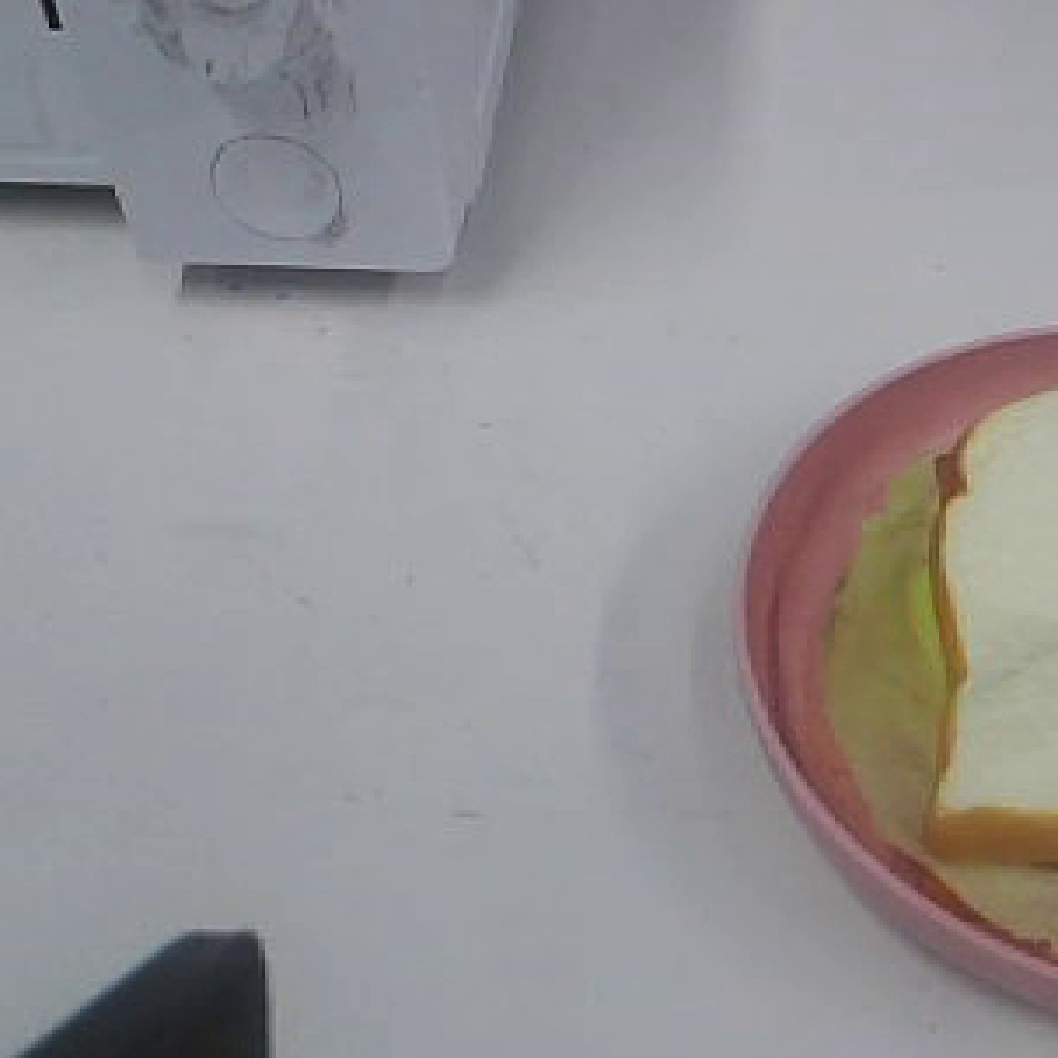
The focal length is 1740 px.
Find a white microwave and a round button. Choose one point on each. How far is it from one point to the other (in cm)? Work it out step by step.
White microwave: at (246, 33), depth: about 43.8 cm
Round button: at (277, 190), depth: about 49.6 cm
Gap across the image: about 2.7 cm
Depth gap = 49.6 - 43.8 = 5.8 cm
Straight-line distance = sqrt(gap across the image^2 + depth gap^2) = sqrt(2.7^2 + 5.8^2) = 6.4 cm
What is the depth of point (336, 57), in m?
0.461
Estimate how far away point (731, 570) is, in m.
0.472
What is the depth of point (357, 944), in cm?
39.7
